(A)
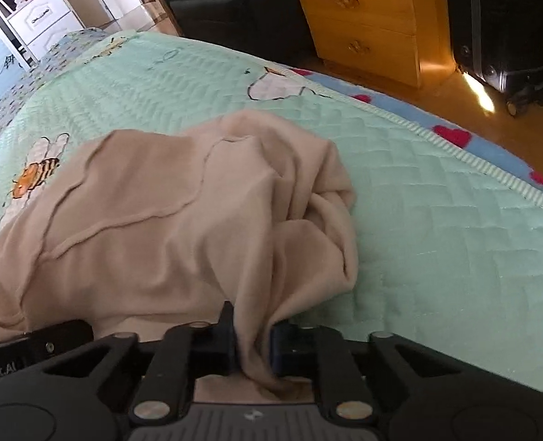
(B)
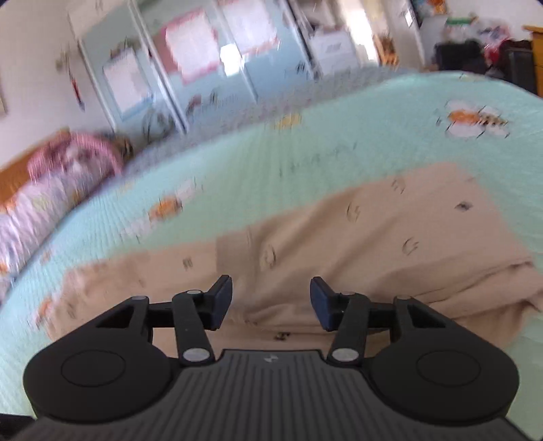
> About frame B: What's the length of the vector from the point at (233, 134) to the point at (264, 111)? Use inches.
9.1
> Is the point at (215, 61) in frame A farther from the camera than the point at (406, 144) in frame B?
yes
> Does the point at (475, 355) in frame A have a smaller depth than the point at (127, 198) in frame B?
yes
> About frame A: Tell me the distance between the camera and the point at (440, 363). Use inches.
2.8
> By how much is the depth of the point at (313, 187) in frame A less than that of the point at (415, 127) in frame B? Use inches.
7.6
